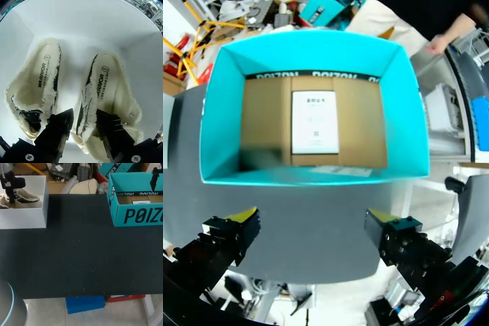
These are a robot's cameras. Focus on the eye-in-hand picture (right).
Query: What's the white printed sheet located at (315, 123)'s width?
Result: About 11.1 cm.
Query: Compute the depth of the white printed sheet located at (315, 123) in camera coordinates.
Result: About 34.5 cm.
